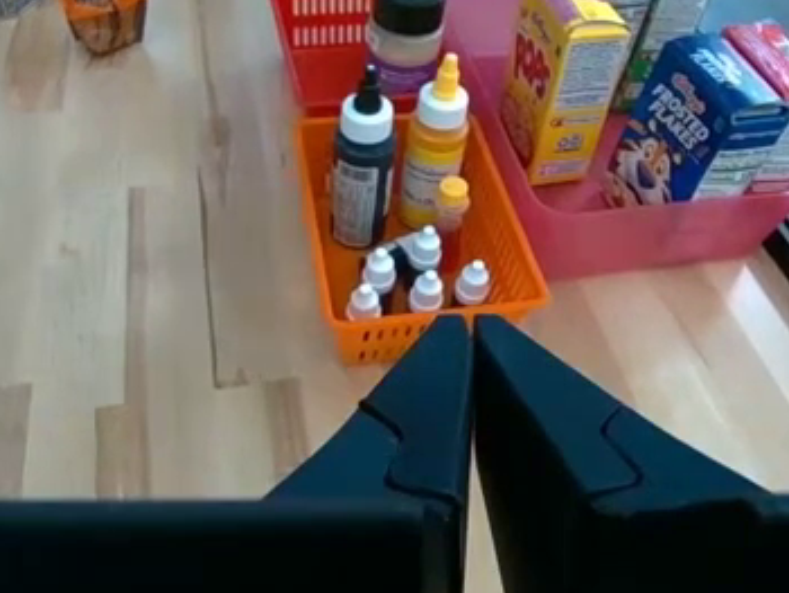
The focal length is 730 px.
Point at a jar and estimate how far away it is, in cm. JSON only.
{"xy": [406, 19], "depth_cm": 43.9}
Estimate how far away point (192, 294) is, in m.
0.415
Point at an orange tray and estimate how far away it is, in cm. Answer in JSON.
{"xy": [370, 341], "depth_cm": 37.1}
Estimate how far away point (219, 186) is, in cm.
47.3
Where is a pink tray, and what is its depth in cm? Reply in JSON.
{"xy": [591, 240], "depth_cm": 42.2}
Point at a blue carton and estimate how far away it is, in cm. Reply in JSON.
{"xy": [706, 122], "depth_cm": 39.4}
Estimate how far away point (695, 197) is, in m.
0.414
